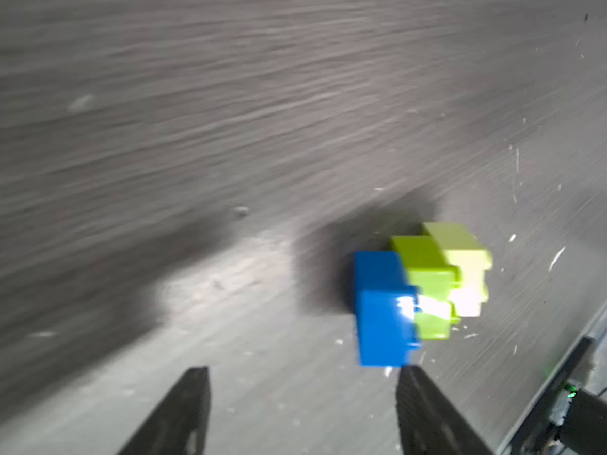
[request] I want to know how far the small blue brick near (x=382, y=290) is from the camera. In centimeters, please.
[reply] I'd estimate 12.6 cm.
[request] Can you estimate how wide the small blue brick near (x=382, y=290) actually is, in centimeters?
[reply] Probably around 2.2 cm.
